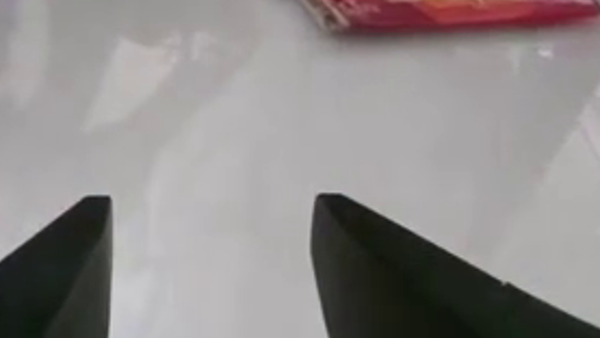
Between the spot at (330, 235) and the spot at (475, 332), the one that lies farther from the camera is the spot at (330, 235).
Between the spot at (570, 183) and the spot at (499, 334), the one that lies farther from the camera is the spot at (570, 183).
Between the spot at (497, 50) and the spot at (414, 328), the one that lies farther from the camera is the spot at (497, 50).
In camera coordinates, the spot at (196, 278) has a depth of 23.3 cm.
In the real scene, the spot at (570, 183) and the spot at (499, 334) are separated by 26.4 cm, point to point.
